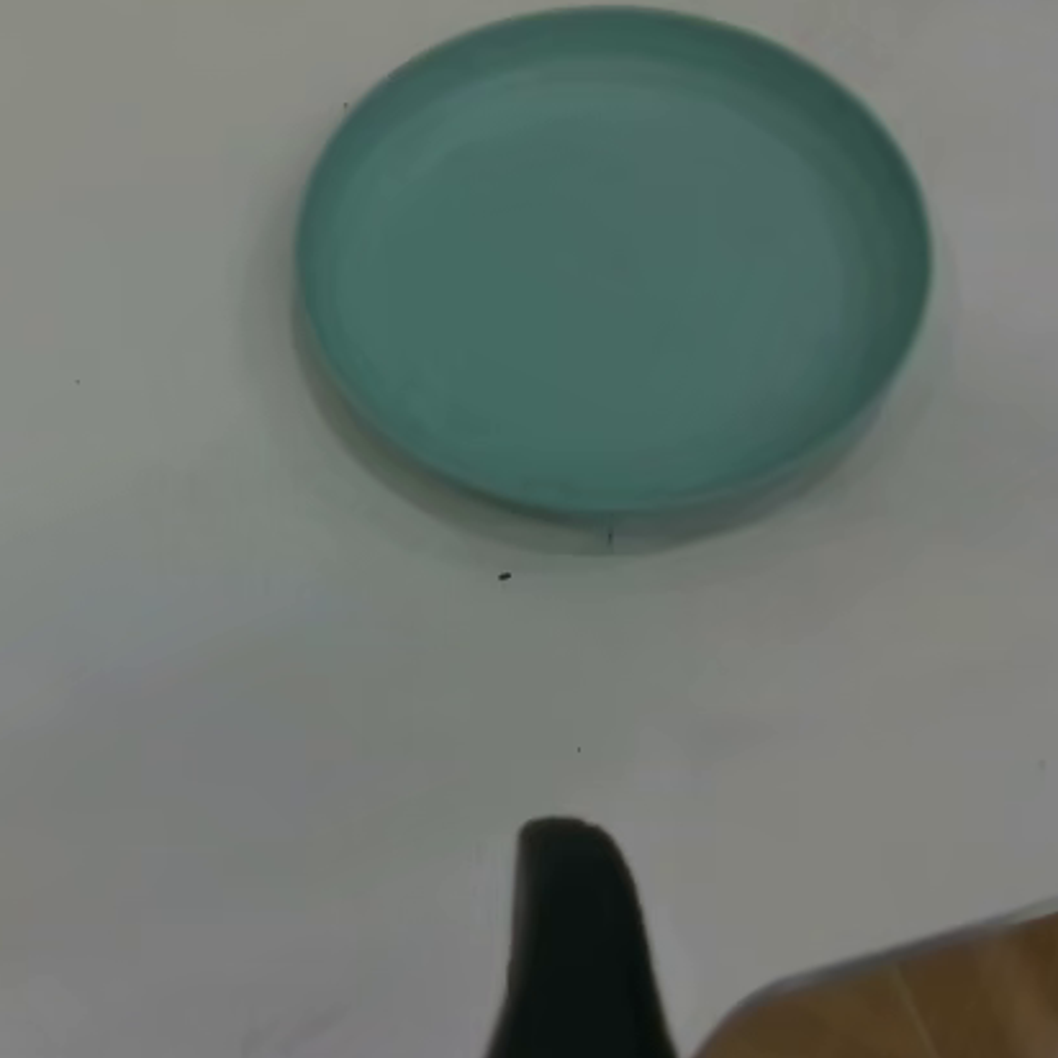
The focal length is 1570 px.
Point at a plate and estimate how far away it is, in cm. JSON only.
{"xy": [612, 260], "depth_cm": 52.2}
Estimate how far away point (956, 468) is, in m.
0.480
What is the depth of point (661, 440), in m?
0.489
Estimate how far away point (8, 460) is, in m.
0.512
